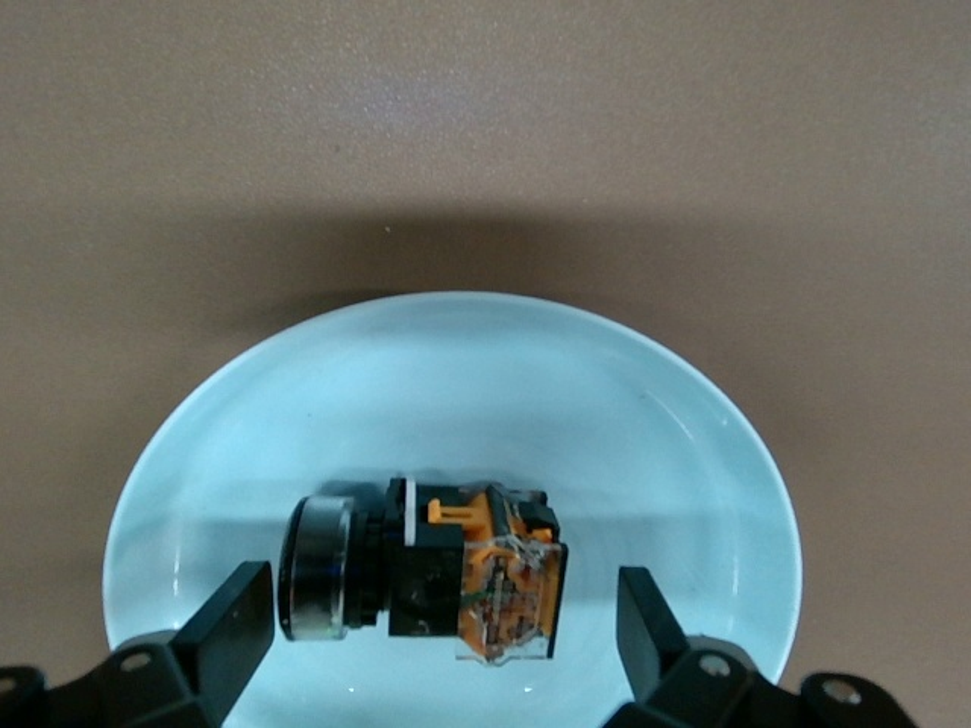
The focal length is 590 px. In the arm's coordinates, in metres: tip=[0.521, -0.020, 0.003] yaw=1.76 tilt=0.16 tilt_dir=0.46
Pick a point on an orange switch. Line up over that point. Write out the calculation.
Orange switch: pixel (425, 571)
Going straight down, the gripper lands at: (450, 580)
Gap right in the picture ≈ -0.006 m
Gap up in the picture ≈ 0.017 m
Picture right, in the arm's axes = (cos(yaw), sin(yaw)) = (cos(1.76), sin(1.76)) = (-0.188, 0.982)
Picture up, in the arm's axes = (-sin(yaw), cos(yaw)) = (-0.982, -0.188)
Move = gap right * picture right + gap up * picture up = -0.006 * (-0.188, 0.982) + 0.017 * (-0.982, -0.188) = (-0.016, -0.009) m
Goal = tip + move = (0.521, -0.020) + (-0.016, -0.009) = (0.505, -0.029) m
Length of the move = sqrt((-0.016)^2 + (-0.009)^2) = 0.018 m
Lined up already (within 0.02 m)? 0.018 < 0.02, so yes
